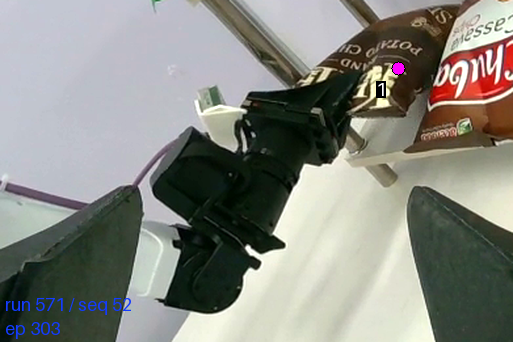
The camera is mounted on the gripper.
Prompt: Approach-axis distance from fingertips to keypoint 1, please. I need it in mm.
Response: 294 millimeters.

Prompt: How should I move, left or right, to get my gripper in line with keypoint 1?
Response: Right.

